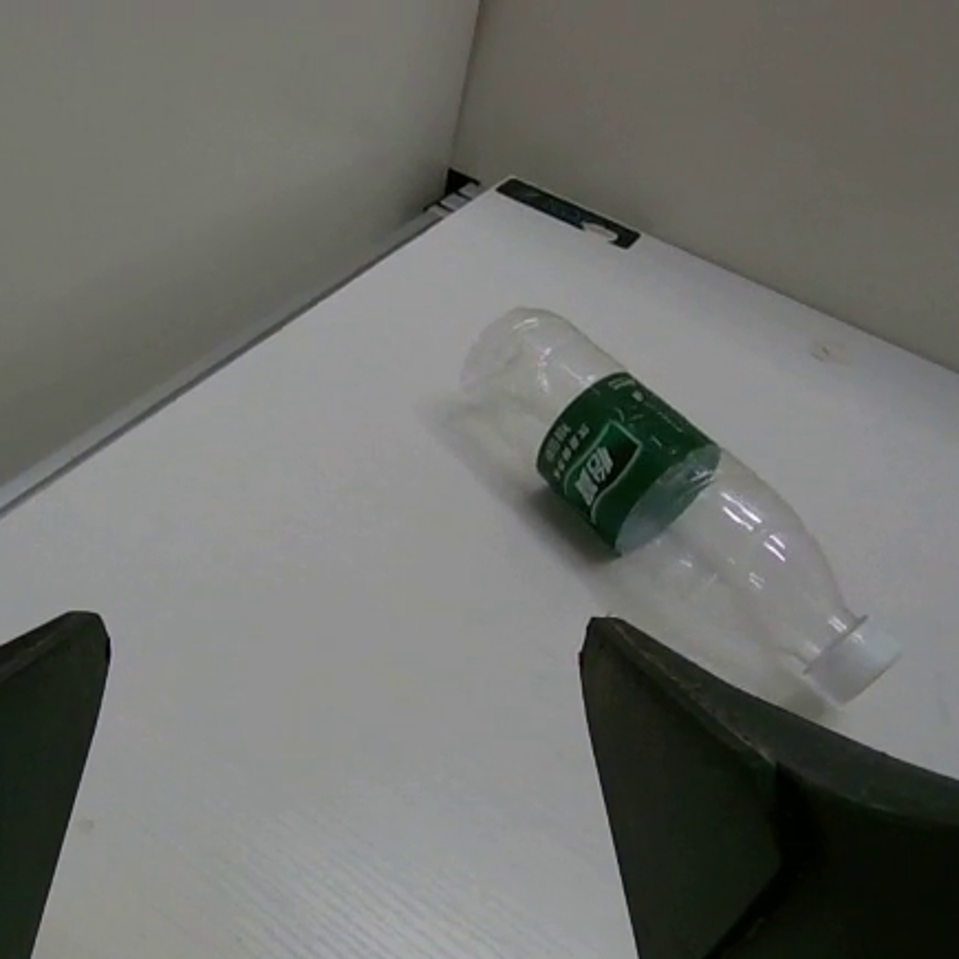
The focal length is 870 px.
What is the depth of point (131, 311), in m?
0.471
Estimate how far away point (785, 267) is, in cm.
61.1
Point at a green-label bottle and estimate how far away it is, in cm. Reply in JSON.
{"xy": [642, 475], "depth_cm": 35.2}
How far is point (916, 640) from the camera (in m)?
0.394
